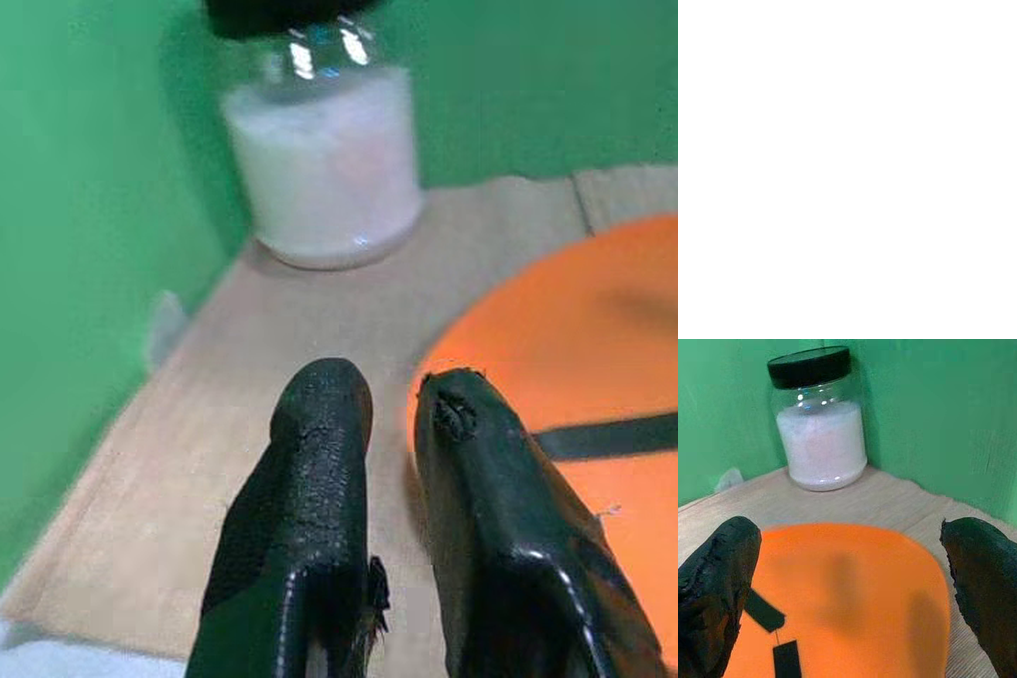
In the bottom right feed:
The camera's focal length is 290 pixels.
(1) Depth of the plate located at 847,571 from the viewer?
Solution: 24.6 cm.
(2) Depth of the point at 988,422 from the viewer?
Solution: 24.8 cm.
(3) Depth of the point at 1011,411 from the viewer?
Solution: 23.0 cm.
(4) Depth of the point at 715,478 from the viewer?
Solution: 39.3 cm.
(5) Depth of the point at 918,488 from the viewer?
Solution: 34.9 cm.
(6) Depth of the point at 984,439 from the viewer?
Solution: 25.8 cm.
